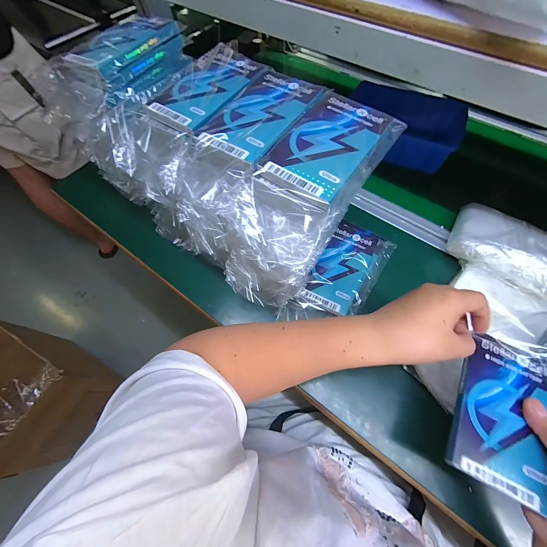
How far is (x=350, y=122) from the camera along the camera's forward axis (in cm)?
25.8

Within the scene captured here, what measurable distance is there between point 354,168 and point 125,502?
271 mm

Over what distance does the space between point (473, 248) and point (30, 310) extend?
7.459ft

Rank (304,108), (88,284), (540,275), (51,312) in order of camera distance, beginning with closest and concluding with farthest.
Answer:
(304,108) → (540,275) → (88,284) → (51,312)

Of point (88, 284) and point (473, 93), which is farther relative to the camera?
point (88, 284)

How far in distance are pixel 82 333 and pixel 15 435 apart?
0.541 meters

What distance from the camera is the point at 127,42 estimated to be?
323mm

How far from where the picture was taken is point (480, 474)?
0.215 metres

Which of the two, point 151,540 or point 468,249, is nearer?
point 151,540

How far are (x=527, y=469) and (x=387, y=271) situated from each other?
0.244 metres

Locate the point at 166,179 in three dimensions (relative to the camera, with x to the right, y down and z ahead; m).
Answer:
(-0.119, -0.105, 0.286)

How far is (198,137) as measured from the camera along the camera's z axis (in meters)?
0.263

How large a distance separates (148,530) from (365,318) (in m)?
0.199

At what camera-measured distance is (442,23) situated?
250mm

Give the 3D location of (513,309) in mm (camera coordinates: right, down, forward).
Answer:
(322, 48, 343)

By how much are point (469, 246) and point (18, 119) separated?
1027 millimetres

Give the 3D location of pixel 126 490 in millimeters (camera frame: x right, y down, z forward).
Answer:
(-67, 99, 117)

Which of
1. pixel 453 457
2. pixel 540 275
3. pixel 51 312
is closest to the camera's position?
pixel 453 457

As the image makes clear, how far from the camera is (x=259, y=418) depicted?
382mm

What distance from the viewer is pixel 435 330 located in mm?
226

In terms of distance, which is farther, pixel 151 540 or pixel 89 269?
pixel 89 269

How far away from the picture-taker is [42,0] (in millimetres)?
719

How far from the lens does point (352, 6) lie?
11.16 inches
